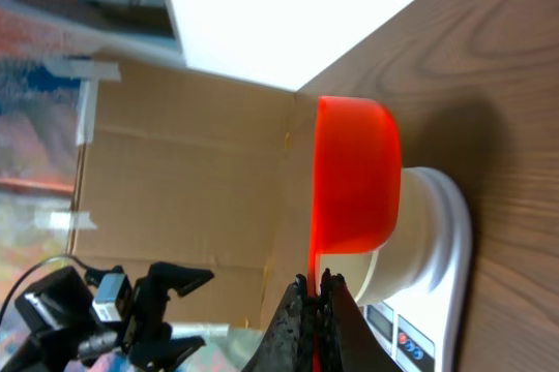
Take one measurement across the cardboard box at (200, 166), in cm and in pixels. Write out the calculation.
Physical span: about 78.9 cm
Edge pixels: (174, 319), (216, 78)
Span in the image = sqrt((216 - 174)^2 + (319 - 78)^2) = 245 px
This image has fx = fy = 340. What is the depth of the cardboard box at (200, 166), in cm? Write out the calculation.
Depth = focal length * physical span / span in the image = 340 * 78.9 / 245 = 109.5 cm
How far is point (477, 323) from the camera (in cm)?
29.2
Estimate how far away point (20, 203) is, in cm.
95.2
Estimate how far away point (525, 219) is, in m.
0.26
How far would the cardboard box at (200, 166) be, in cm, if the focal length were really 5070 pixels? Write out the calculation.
Depth = focal length * physical span / span in the image = 5070 * 78.9 / 245 = 1632.7 cm
